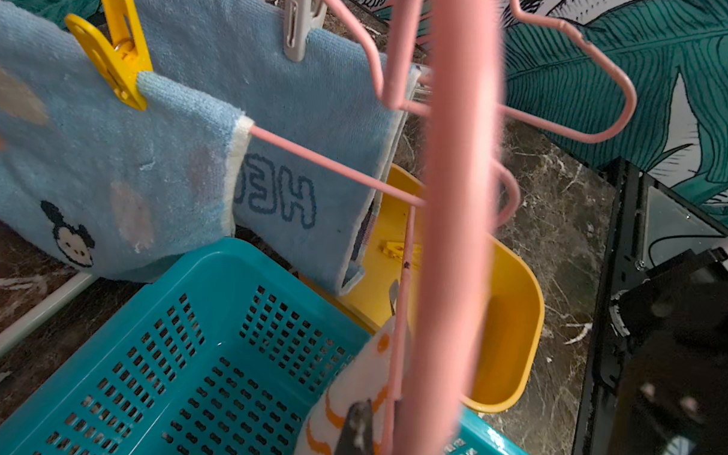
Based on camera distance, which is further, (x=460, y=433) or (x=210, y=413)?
(x=210, y=413)

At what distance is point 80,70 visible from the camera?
0.178 metres

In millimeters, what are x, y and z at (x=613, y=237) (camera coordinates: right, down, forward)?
(373, 11, 594)

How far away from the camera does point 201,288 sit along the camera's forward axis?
0.300 m

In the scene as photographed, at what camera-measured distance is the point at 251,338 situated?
34.6cm

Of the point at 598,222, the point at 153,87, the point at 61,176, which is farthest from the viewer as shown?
the point at 598,222

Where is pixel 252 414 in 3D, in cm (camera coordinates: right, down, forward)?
(-9.1, 14.2, 34.9)

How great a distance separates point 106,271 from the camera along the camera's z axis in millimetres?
322

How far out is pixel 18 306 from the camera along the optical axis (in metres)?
0.334

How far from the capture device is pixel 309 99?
25.4cm

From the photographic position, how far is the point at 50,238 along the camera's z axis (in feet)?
1.024

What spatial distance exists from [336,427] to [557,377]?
375mm

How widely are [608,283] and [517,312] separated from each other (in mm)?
198

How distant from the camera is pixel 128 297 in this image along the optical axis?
0.362 metres

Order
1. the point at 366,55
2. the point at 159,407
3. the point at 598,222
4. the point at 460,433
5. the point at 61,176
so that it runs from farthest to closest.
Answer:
1. the point at 598,222
2. the point at 159,407
3. the point at 460,433
4. the point at 61,176
5. the point at 366,55

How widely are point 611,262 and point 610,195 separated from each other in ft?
0.445

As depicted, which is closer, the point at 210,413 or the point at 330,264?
the point at 330,264

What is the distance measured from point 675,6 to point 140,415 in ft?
2.489

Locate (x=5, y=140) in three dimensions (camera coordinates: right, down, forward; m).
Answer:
(-0.210, -0.049, 0.238)

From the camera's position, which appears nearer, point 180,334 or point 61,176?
point 61,176

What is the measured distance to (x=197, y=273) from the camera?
0.288 meters

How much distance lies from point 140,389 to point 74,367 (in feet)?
0.217

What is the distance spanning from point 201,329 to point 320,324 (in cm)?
10.5
